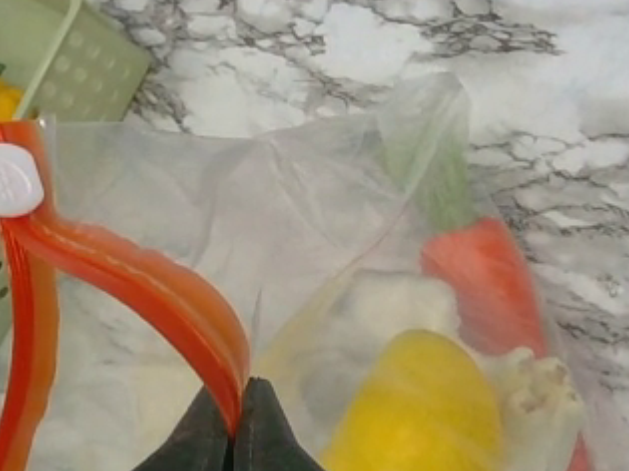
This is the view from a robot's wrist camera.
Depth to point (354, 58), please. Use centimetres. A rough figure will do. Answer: 43
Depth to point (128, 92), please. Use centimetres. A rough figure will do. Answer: 47
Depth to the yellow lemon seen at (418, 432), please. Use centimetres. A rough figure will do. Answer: 25
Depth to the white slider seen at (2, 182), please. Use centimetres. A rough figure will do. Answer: 14
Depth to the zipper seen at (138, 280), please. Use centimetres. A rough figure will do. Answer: 13
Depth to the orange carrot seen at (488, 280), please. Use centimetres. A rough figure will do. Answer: 34
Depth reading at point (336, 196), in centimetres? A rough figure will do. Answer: 41
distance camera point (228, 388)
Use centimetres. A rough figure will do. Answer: 12
